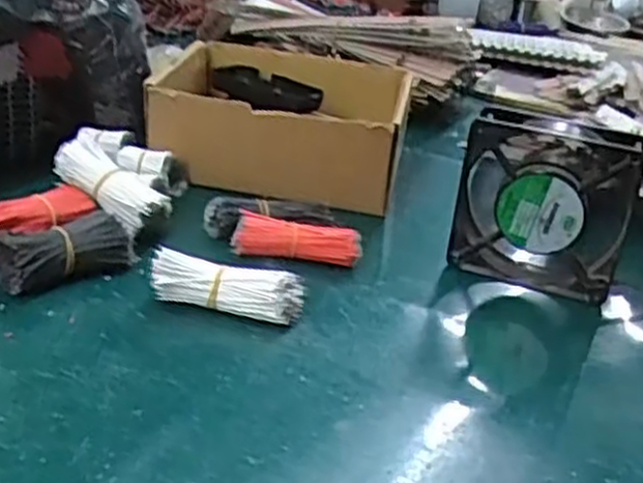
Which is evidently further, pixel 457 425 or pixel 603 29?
pixel 603 29

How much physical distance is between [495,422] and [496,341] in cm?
11.7

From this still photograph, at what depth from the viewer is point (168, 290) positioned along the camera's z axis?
20.91 inches

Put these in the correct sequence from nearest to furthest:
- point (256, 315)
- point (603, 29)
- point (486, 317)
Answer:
point (256, 315)
point (486, 317)
point (603, 29)

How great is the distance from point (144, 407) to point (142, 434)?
0.071ft

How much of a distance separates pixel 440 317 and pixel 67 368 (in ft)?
0.828

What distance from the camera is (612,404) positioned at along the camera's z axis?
0.483 m

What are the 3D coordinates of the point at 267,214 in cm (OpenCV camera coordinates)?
(-4.2, -2.1, 63.4)

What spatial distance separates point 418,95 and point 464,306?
1.379 ft

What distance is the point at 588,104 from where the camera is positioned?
105.9 centimetres

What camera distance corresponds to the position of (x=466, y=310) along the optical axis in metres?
0.588

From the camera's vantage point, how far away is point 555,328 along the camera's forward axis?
1.931ft

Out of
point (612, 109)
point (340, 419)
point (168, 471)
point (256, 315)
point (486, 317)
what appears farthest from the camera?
point (612, 109)

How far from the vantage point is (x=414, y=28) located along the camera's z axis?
101.1 cm

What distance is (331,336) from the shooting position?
52.4 cm

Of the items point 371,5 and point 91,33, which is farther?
point 371,5

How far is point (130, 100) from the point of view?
29.80 inches

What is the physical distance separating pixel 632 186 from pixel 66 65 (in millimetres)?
495

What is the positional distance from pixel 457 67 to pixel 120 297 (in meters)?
0.579

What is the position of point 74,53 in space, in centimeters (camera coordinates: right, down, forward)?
(-22.5, -17.1, 73.0)

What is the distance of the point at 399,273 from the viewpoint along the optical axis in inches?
24.13

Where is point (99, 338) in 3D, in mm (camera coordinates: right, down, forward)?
(-137, 60, 497)

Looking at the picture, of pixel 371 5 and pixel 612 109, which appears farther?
pixel 371 5
